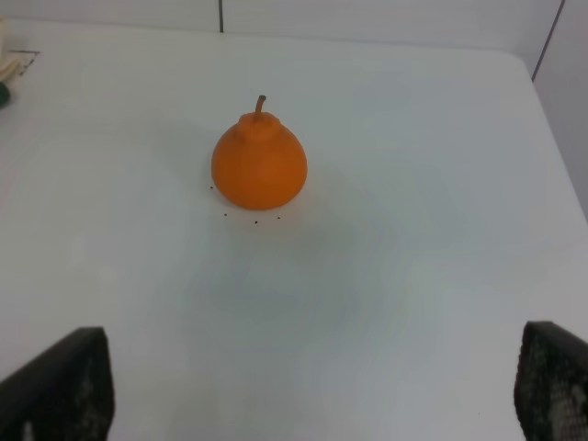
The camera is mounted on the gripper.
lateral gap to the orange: 2.9 cm left
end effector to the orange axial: 31.4 cm
